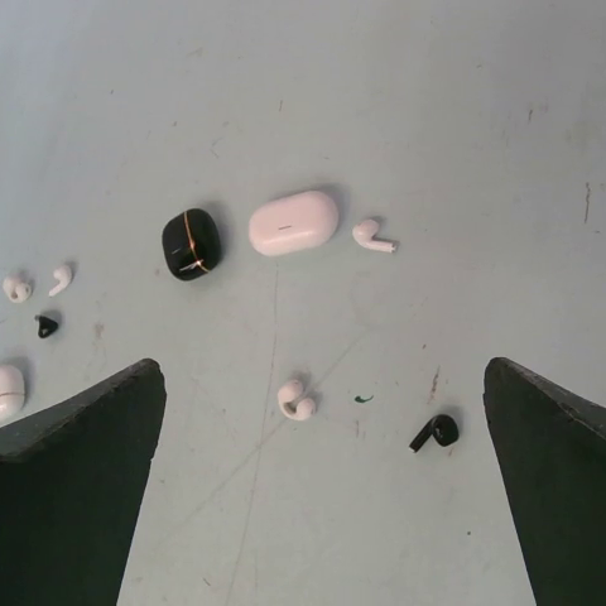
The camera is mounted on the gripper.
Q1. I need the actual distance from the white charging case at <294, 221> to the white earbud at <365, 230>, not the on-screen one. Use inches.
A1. approximately 1.9 in

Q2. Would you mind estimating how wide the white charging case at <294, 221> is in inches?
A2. approximately 1.5 in

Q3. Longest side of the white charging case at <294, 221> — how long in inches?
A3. approximately 2.6 in

